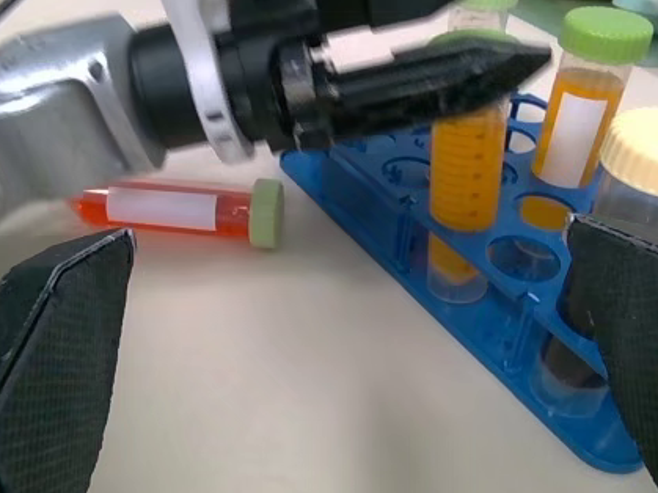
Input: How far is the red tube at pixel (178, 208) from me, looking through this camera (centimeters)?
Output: The red tube at pixel (178, 208) sits about 29.4 cm away.
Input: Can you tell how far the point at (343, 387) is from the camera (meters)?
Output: It's 0.241 m away.
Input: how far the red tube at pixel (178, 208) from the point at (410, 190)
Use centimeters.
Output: About 11.0 cm.
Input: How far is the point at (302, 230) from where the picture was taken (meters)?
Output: Roughly 0.320 m from the viewpoint.
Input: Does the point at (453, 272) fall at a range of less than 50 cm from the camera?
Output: yes
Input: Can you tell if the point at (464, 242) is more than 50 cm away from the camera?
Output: no
